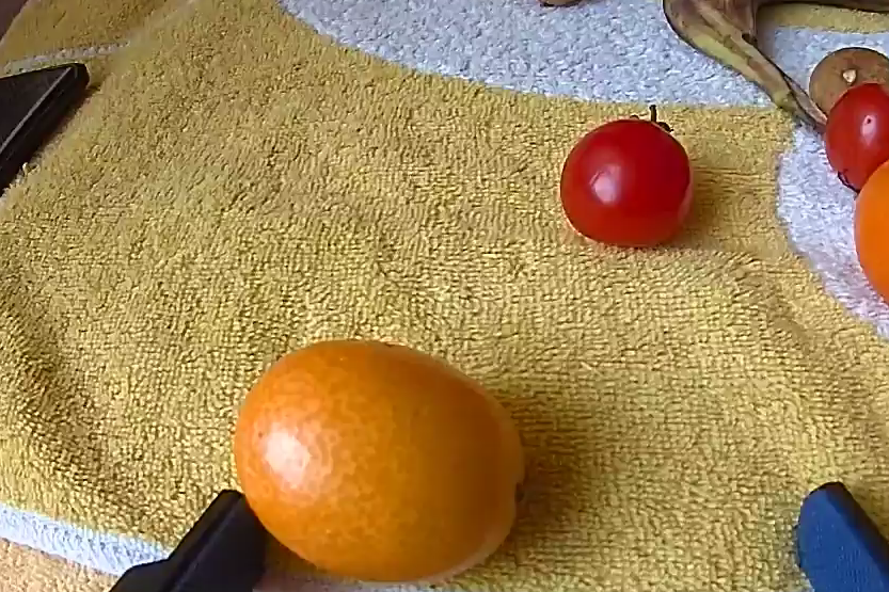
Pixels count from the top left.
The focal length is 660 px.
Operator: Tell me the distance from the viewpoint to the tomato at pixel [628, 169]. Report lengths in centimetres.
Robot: Depth: 13.2 cm.
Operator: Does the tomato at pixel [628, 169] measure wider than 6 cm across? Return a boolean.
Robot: false
